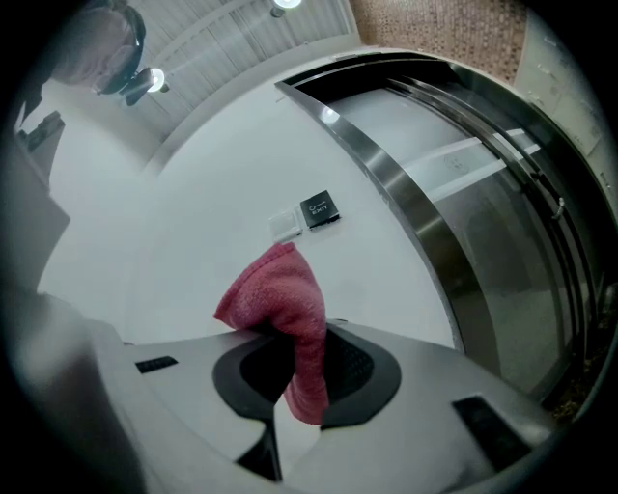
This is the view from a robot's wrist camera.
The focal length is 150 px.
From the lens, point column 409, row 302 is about 233 mm away.
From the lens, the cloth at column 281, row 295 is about 78 mm away.
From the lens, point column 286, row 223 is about 380 mm away.
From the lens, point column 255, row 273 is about 84 mm away.
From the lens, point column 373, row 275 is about 275 mm away.
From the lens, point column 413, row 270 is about 249 mm away.
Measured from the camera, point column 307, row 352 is 84 mm away.
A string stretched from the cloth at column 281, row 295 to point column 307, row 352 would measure 47 mm.
